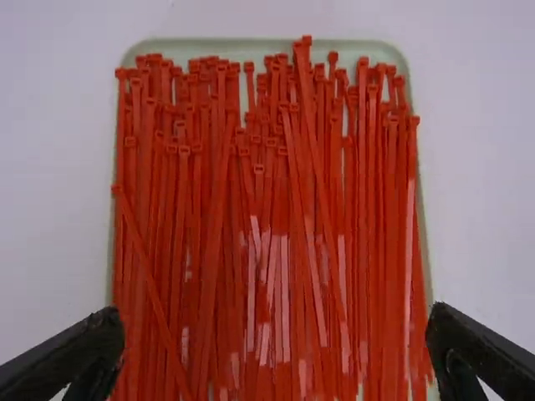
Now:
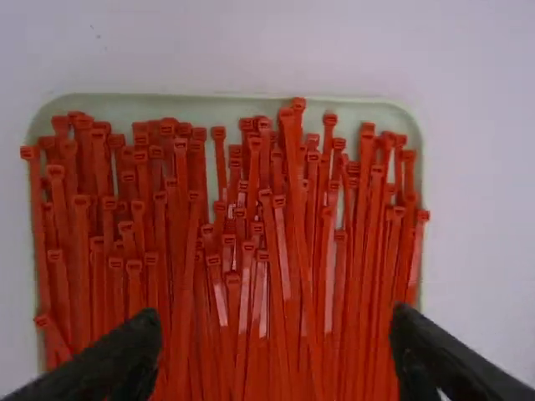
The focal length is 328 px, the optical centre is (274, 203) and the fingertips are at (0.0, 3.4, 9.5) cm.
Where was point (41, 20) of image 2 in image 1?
out of view
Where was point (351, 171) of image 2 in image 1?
[352, 92]
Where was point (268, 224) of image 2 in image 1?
[286, 126]
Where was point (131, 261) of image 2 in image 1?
[182, 146]
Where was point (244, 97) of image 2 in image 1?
[267, 38]
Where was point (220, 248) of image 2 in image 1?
[249, 145]
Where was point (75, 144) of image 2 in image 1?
[149, 70]
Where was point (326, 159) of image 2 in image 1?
[331, 81]
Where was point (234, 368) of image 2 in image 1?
[259, 241]
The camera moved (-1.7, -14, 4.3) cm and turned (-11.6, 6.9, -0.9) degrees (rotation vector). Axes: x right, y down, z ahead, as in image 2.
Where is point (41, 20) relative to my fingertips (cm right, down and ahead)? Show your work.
Same point in image 1: out of view, so can't triangulate
Depth ≈ 20.7 cm
Right of the camera ≈ -14.9 cm
Down from the camera ≈ -11.7 cm
From the fingertips = (right, down, depth) − fingertips = (-14.9, -11.7, 20.7) − (0.0, 3.4, 9.5) = (-14.9, -15.1, 11.2) cm
Between the fingers? no
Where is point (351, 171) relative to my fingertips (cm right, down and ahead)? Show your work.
Same point in image 1: (352, 92)
Lens distortion: small
With the camera's turn undone = (352, 92) rotated by (11.6, -6.9, 0.9) degrees = (319, 16)
Parallax in y = 16 − 171 = -155 px
Pixels from centre = 16 − 203 = -187 px
Depth = (focal length × move down − pixels from centre × move ahead) ÷ parallax = (328 × (-14) − (-187) × 4.3) ÷ (-155) = (-4592 − (-804.1)) ÷ (-155) = -3787.9 ÷ (-155) = 24.4 cm
Right of the camera = (x − centre x) × depth ÷ focal length = (351 − 274) × 24.4 ÷ 328 = 5.7 cm
Down from the camera = (y − centre y) × depth ÷ focal length = (171 − 203) × 24.4 ÷ 328 = -2.4 cm
From the fingertips = (right, down, depth) − fingertips = (5.7, -2.4, 24.4) − (0.0, 3.4, 9.5) = (5.7, -5.8, 14.9) cm
Between the fingers? no
